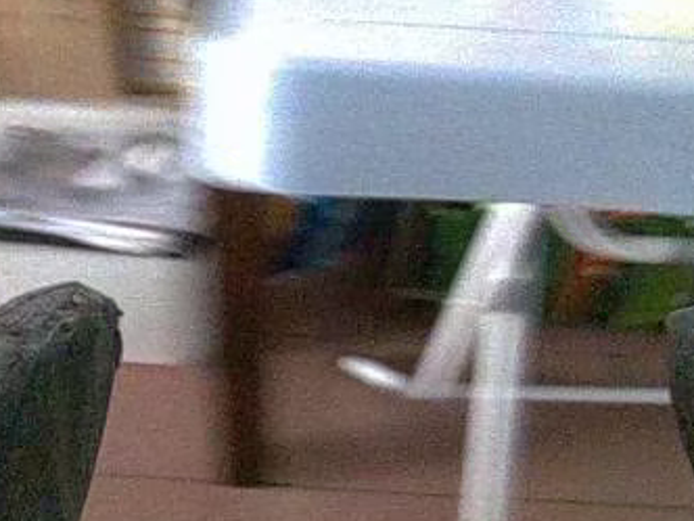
Is the camera more than 66 cm away from the point at (99, 153)?
=> yes
Which sits further from the lens, the point at (417, 141) or the point at (5, 164)? Tell me briefly.
=> The point at (5, 164).
How far does the point at (5, 164) sit from the point at (429, 55)? Tell me briefly.
=> About 97.5 cm, straight-line.
Q: distance between the point at (454, 122) and the point at (74, 151)? Tell me briefly.
=> Around 96.9 cm, point to point.
